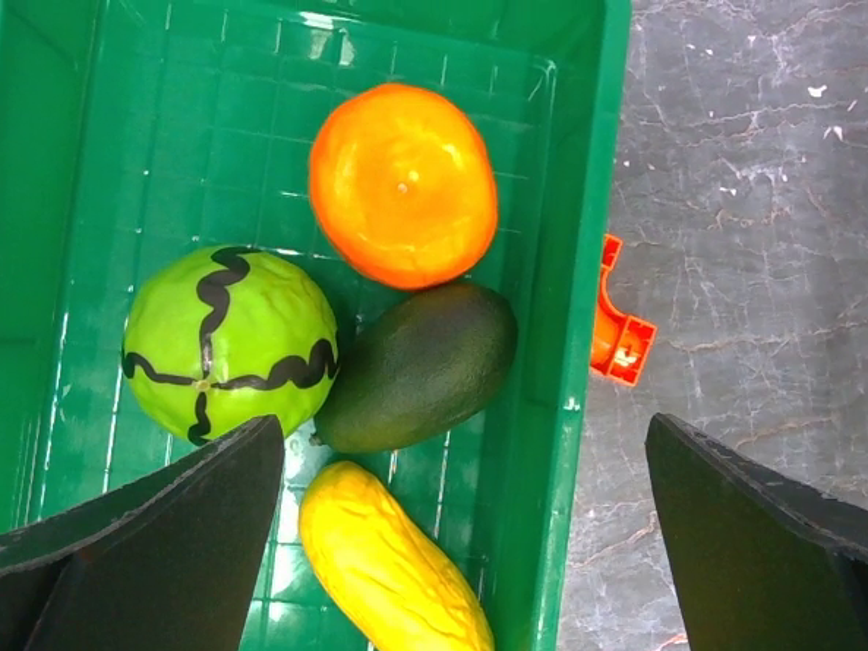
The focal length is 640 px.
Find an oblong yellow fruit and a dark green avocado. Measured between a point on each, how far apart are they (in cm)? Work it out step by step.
Oblong yellow fruit: at (394, 582), depth: about 25.9 cm
Dark green avocado: at (416, 366), depth: about 25.2 cm
Difference across the image: about 8.9 cm
Depth difference = 25.9 - 25.2 = 0.7 cm
Straight-line distance = sqrt(difference across the image^2 + depth difference^2) = sqrt(8.9^2 + 0.7^2) = 8.9 cm
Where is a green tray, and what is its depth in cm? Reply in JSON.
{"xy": [18, 220], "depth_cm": 24.8}
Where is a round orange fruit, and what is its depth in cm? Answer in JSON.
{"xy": [403, 182], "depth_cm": 25.1}
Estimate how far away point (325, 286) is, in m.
0.301
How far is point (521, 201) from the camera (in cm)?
31.6
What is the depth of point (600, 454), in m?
0.323
